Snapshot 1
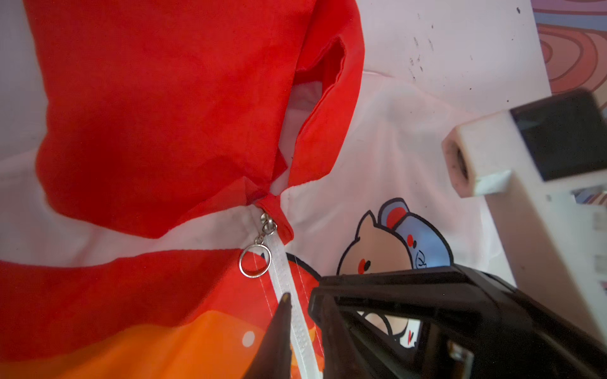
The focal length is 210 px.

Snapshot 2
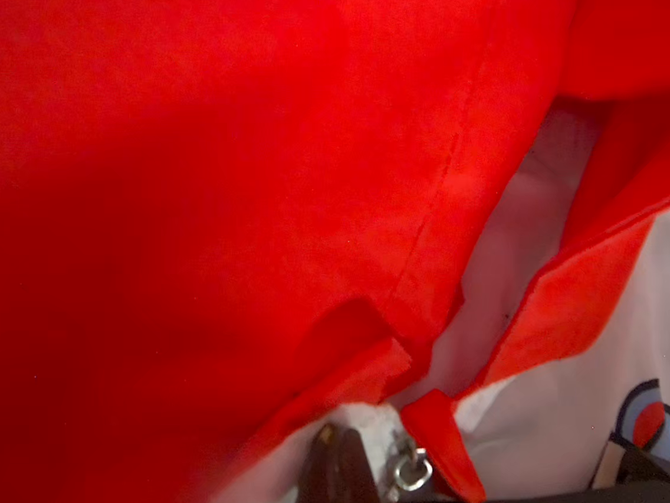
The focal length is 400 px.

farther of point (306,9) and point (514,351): Point (514,351).
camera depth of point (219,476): 3.5 inches.
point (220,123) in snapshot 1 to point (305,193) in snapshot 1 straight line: 2.9 inches.
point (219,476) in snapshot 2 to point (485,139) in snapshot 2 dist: 3.5 inches.
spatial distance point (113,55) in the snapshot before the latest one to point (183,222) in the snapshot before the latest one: 3.7 inches.
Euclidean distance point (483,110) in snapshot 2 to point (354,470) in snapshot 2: 2.8 inches.
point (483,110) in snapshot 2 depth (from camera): 3.1 inches.
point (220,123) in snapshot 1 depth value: 5.3 inches.
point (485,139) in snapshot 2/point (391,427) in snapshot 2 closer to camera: Point (485,139) in snapshot 2.
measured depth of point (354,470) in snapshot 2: 3.2 inches.
